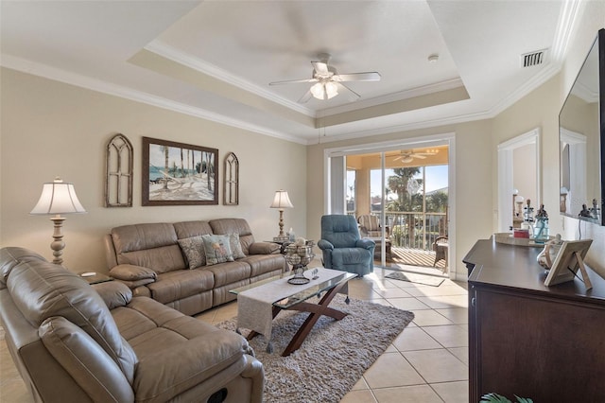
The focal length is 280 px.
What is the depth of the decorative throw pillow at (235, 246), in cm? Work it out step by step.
Opposite edges: (231, 233), (239, 259)
True size ≈ 37.5 cm
Apparent size = √((239 − 231)² + (259 − 233)²) = 27 px
Depth = focal length × true size / apparent size = 280 × 37.5 / 27 = 388.9 cm
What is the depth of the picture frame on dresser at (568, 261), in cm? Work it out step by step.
Opposite edges: (587, 239), (587, 290)
True size ≈ 22.3 cm
Apparent size = 290 − 239 = 51 px
Depth = focal length × true size / apparent size = 280 × 22.3 / 51 = 122.4 cm
